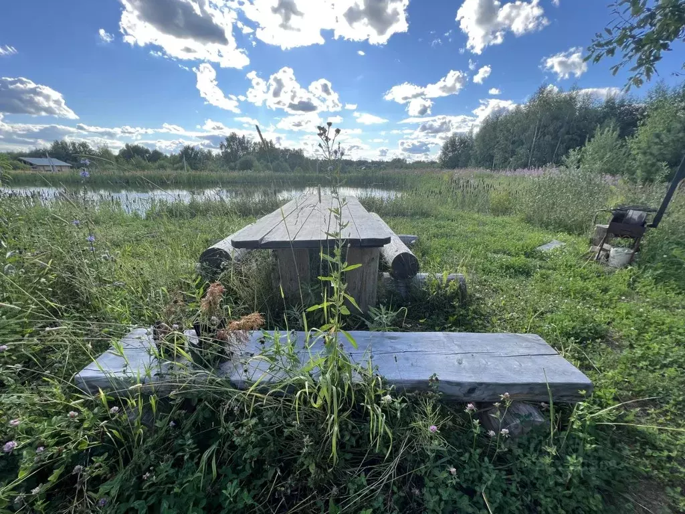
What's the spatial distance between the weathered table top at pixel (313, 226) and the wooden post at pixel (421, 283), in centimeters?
96.6 centimeters

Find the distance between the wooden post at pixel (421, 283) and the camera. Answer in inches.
103.7 inches

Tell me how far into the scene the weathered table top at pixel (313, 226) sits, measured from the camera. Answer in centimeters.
238.7 centimeters

